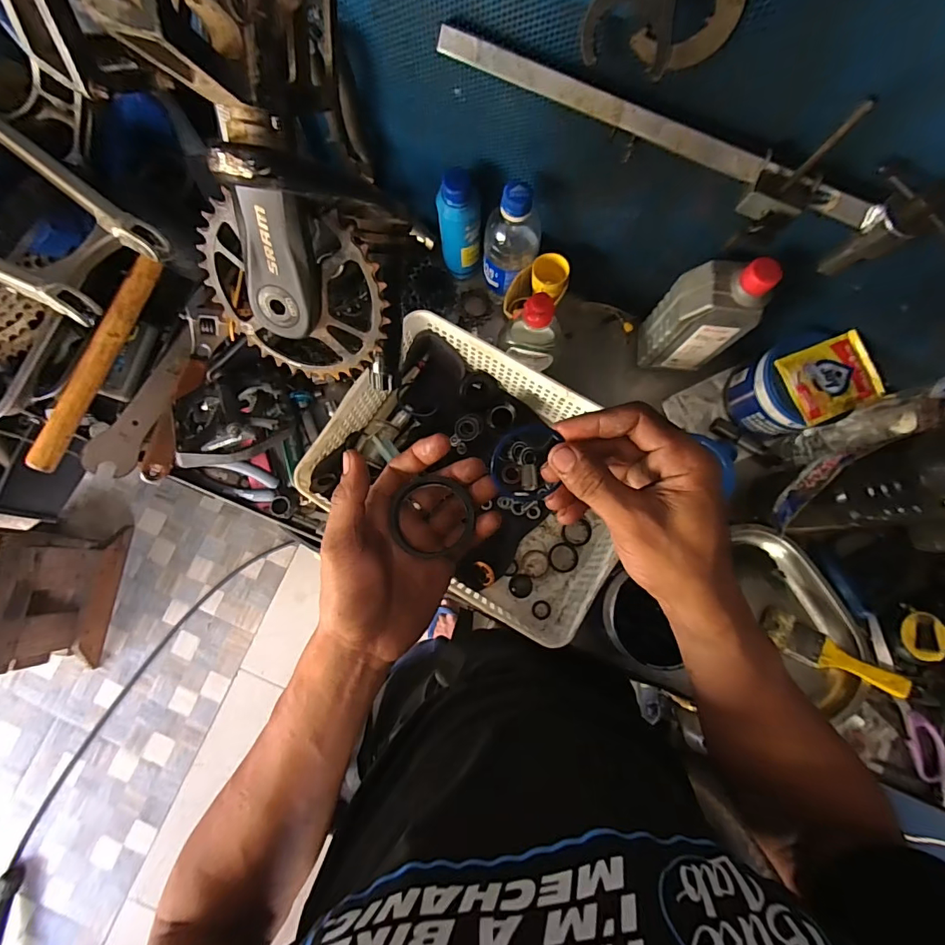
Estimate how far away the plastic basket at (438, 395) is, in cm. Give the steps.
Edge pixels: (338, 405), (616, 564)
Real size across the line of sight ≈ 36.6 cm
Size in the image = √((616 - 338)² + (564 - 405)²) = 320 px
Focal length ≈ 470 px
Depth = focal length · real size / size in the image = 470 · 36.6 / 320 = 53.8 cm
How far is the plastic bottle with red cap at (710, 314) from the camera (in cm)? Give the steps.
Edge pixels: (637, 364), (773, 259)
Real size across the line of sight ≈ 18.7 cm
Size in the image = √((773 - 637)² + (364 - 259)²) = 172 px
Depth = focal length · real size / size in the image = 470 · 18.7 / 172 = 51.1 cm
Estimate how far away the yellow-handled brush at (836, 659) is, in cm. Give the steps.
Edge pixels: (762, 620), (908, 699)
Real size across the line of sight ≈ 18.1 cm
Size in the image = √((908 - 762)² + (699 - 620)²) = 166 px
Depth = focal length · real size / size in the image = 470 · 18.1 / 166 = 51.2 cm
